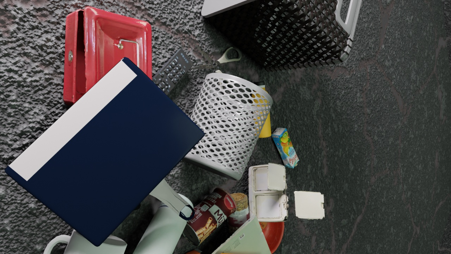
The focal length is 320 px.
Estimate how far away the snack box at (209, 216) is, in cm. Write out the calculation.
Edges: (185, 236), (230, 194)
Physical size ≈ 13.8 cm
Apparent size = sqrt((230 - 185)^2 + (236 - 194)^2) = 62 px
Depth = focal length * physical size / apparent size = 320 * 13.8 / 62 = 71.2 cm
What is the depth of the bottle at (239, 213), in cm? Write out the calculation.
Edges: (233, 193), (233, 232)
Physical size ≈ 9.9 cm
Apparent size = 232 - 193 = 39 px
Depth = focal length * physical size / apparent size = 320 * 9.9 / 39 = 81.2 cm
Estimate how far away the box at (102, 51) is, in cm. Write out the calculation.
Edges: (76, 9), (76, 101)
Physical size ≈ 15.5 cm
Apparent size = 101 - 9 = 92 px
Depth = focal length * physical size / apparent size = 320 * 15.5 / 92 = 53.9 cm
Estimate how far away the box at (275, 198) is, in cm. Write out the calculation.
Edges: (248, 194), (323, 194)
Physical size ≈ 17.9 cm
Apparent size = 323 - 248 = 75 px
Depth = focal length * physical size / apparent size = 320 * 17.9 / 75 = 76.4 cm
